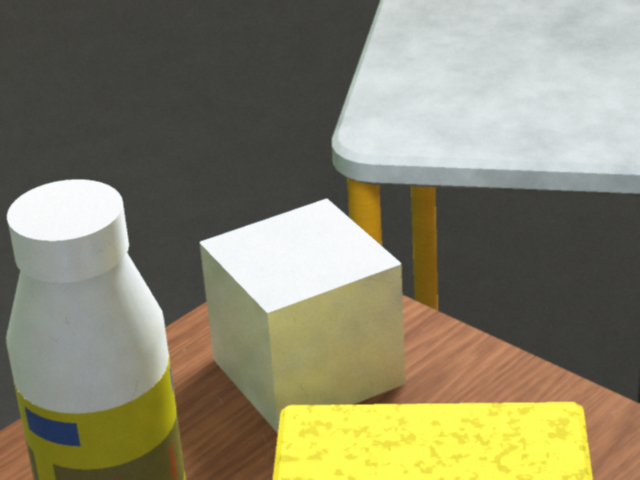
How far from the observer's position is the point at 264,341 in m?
0.518

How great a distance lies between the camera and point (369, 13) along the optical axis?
271.2 cm

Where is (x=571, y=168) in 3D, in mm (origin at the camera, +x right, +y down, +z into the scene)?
(211, -60, 1348)

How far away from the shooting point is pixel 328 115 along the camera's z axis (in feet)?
7.923

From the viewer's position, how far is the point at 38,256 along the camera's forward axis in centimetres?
41.1

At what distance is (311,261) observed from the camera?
0.530 meters

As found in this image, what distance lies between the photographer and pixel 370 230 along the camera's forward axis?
1.424m

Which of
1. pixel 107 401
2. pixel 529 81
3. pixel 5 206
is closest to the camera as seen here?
pixel 107 401

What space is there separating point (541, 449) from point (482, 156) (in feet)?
2.963

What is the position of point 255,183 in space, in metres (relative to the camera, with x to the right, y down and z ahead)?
(-0.091, -0.079, 2.258)

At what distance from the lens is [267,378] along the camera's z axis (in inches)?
20.72

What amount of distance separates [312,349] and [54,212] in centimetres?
13.2

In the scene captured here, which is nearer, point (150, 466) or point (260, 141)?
point (150, 466)

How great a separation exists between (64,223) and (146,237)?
68.85 inches

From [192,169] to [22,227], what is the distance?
6.213 feet

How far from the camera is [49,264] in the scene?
412mm

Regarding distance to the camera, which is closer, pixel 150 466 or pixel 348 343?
pixel 150 466
